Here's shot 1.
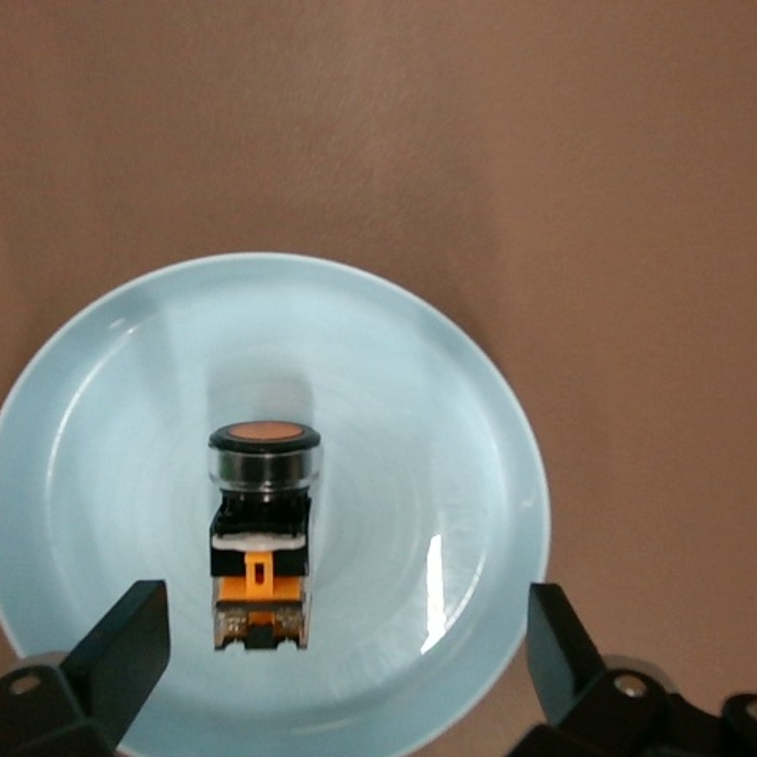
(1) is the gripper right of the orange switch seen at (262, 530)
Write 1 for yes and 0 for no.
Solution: 1
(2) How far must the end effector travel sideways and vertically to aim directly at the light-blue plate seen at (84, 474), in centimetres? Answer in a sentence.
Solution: Shift 9.4 cm left and 2.8 cm up.
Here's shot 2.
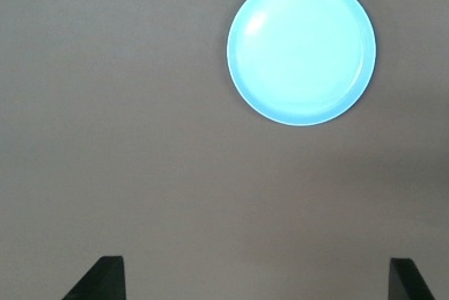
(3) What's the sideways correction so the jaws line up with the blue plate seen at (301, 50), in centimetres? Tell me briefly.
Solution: Looks like 3.1 cm right.
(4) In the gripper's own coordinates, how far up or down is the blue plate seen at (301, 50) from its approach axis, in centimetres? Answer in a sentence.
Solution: I'd say 10.7 cm up.
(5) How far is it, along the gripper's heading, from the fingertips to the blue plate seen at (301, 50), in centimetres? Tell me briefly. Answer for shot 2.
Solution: Approximately 42.2 cm.
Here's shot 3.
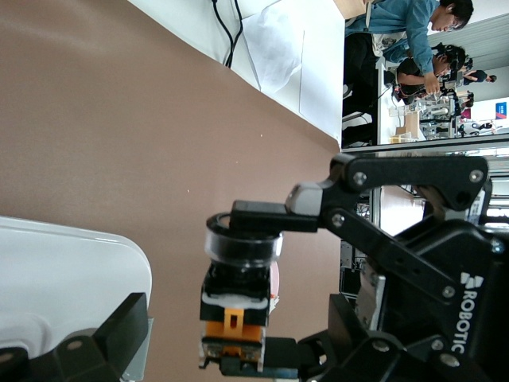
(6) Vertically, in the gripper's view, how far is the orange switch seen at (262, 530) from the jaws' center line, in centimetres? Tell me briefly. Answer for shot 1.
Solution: Should be 1.8 cm up.
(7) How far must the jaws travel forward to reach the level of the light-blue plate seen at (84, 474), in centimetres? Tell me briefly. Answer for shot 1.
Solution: Looks like 4.7 cm.
